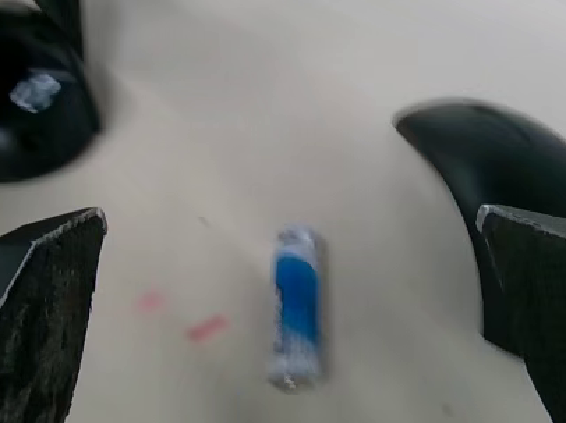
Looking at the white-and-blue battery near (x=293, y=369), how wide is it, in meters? ~0.011 meters.
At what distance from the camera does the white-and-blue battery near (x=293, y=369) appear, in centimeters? ~13.9 centimeters.
